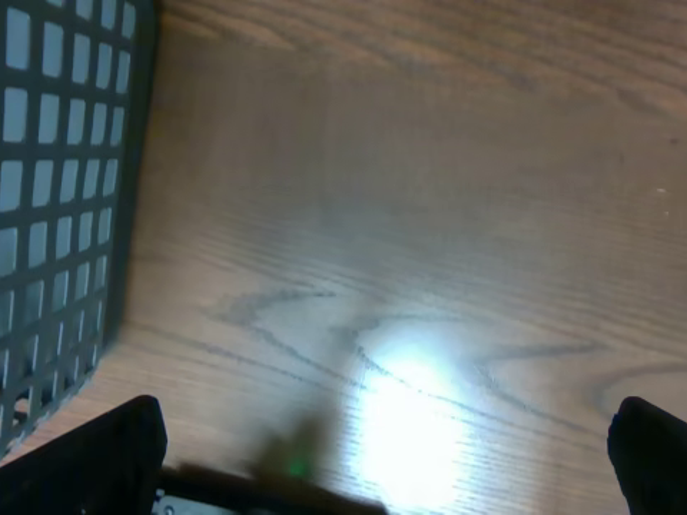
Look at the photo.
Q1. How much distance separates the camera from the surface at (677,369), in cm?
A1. 34.7 cm

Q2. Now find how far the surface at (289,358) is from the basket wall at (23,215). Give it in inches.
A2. 8.5 in

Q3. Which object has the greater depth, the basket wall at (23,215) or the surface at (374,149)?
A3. the surface at (374,149)

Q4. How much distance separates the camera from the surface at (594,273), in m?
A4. 0.346 m

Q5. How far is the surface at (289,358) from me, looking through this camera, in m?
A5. 0.405 m

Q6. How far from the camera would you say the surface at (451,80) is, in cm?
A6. 34.0 cm

